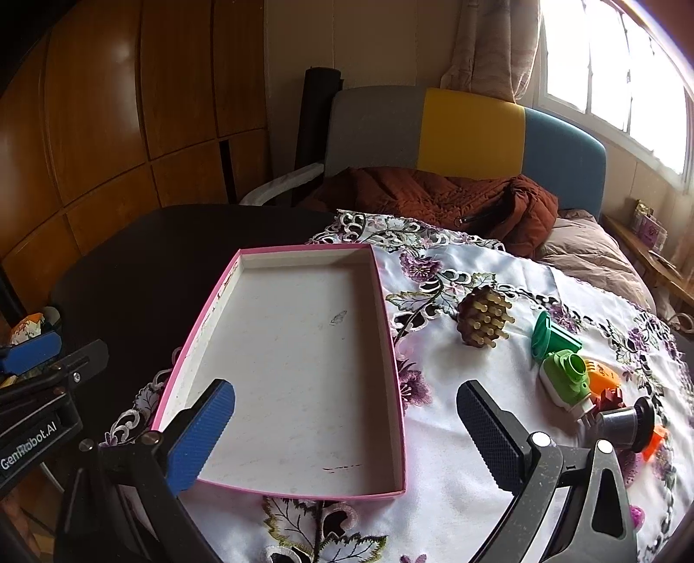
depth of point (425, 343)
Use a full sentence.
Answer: The range from the camera to point (425, 343) is 257 mm.
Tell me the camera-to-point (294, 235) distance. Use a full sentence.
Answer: Along the camera's viewing axis, point (294, 235) is 448 mm out.
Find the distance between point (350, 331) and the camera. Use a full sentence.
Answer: In this image, the depth of point (350, 331) is roughly 271 mm.
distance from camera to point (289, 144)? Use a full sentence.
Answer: In this image, the depth of point (289, 144) is roughly 1275 mm.
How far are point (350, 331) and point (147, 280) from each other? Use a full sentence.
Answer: From point (350, 331) to point (147, 280) it is 365 mm.
